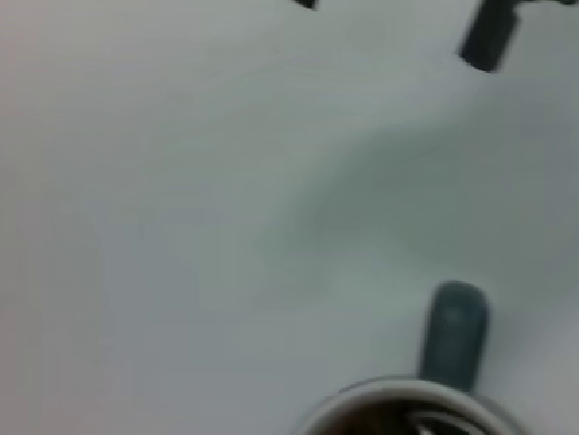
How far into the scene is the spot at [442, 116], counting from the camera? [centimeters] Depth: 34.9cm.
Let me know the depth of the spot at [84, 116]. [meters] Maybe 0.388m.
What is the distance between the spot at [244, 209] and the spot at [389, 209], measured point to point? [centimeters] About 6.3cm.
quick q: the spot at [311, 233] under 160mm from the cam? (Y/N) N.
